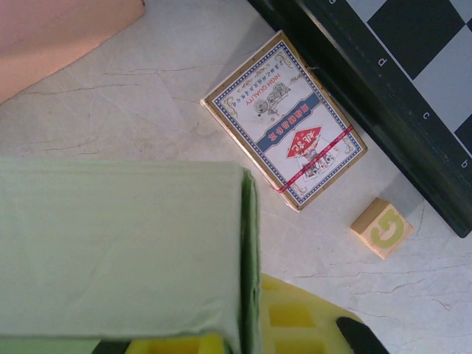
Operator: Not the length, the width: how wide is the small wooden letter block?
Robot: 3.1 centimeters
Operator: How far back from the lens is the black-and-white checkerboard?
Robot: 14.8 centimeters
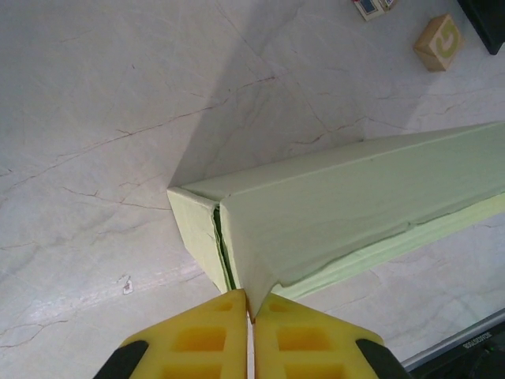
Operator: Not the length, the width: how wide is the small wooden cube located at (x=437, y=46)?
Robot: 3.1 centimeters
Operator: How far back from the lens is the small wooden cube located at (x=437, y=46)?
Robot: 23.3 centimeters
